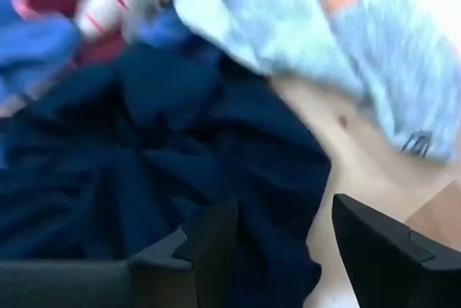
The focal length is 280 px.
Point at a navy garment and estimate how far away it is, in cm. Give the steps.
Location: (161, 135)
Edge pixels: (5, 138), (320, 199)
Span in pixels = √((320 - 5)² + (199 - 138)²) = 321 px
Real span ≈ 14.4 cm
Distance = focal length · real span / span in pixels = 280 · 14.4 / 321 = 12.6 cm
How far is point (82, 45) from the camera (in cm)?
17.6
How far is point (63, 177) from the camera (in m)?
0.118
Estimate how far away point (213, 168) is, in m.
0.112
